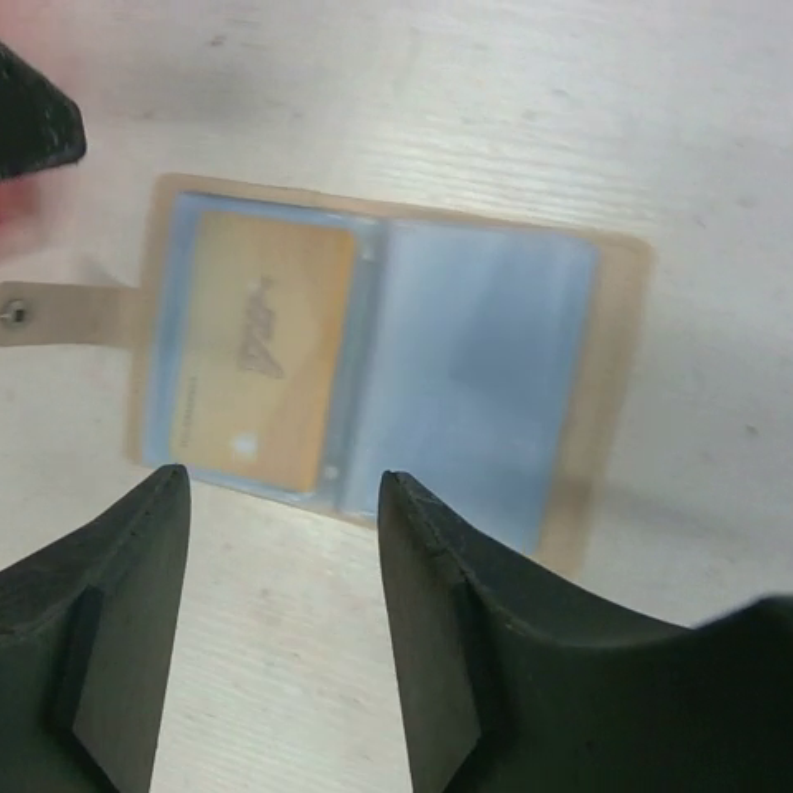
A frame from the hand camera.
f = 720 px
the gold credit card @ (273, 265) span:
8.8 centimeters
viewer distance to the gold credit card @ (273, 265):
23.7 centimeters
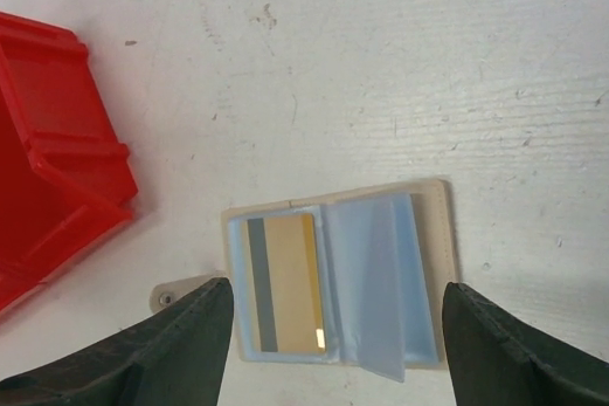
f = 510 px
viewer distance to the gold credit card @ (278, 235):
31.8 centimeters
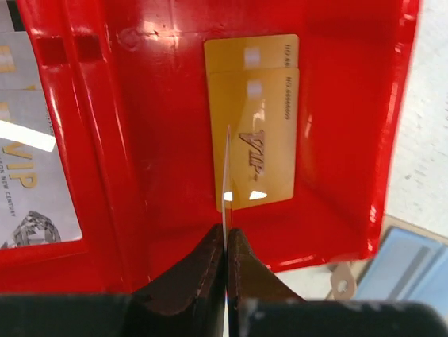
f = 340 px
viewer distance to the gold card @ (252, 94):
19.6 centimeters
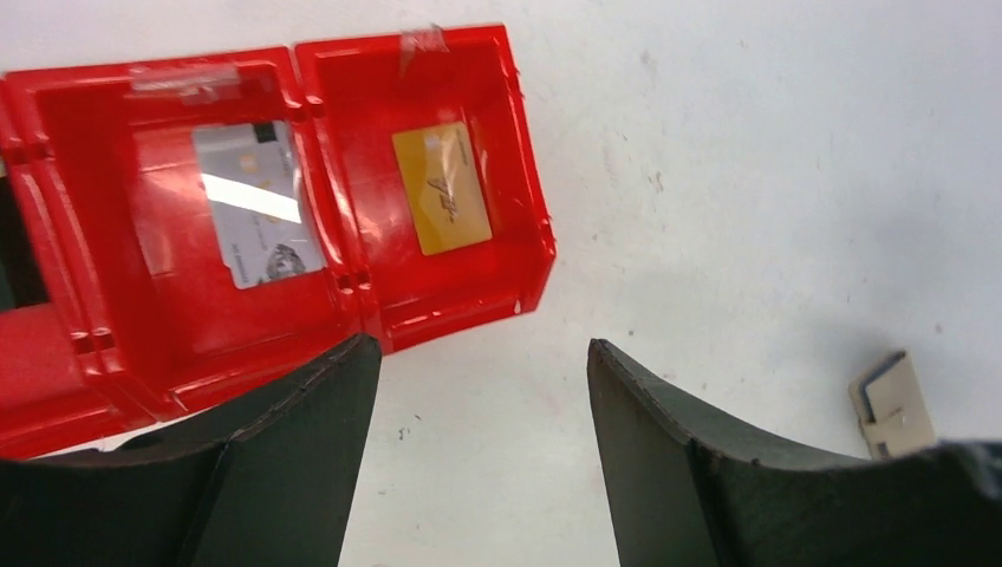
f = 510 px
viewer distance to the gold card @ (433, 148):
36.1 centimeters
